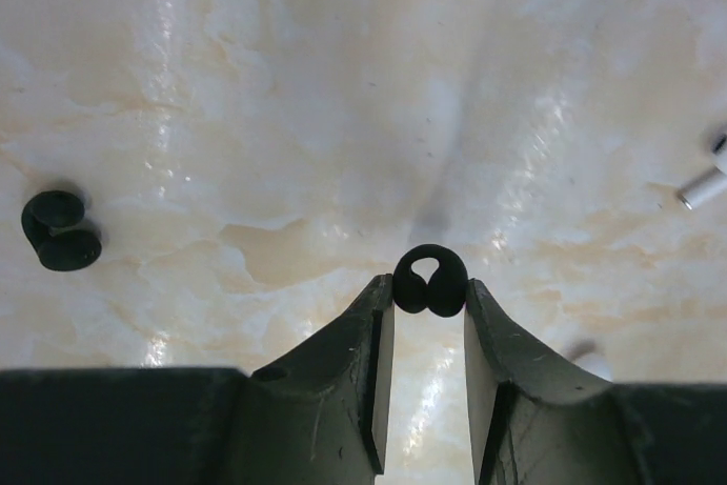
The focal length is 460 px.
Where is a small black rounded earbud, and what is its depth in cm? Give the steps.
Location: (67, 248)
Edges: (42, 192), (76, 269)
Size in the image = √((76 − 42)² + (269 − 192)²) = 84 px
Real size ≈ 2.6 cm
Depth = focal length × real size / size in the image = 460 × 2.6 / 84 = 14.2 cm
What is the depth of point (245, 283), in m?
0.17
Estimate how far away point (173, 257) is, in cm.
16.3
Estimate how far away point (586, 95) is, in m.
0.15
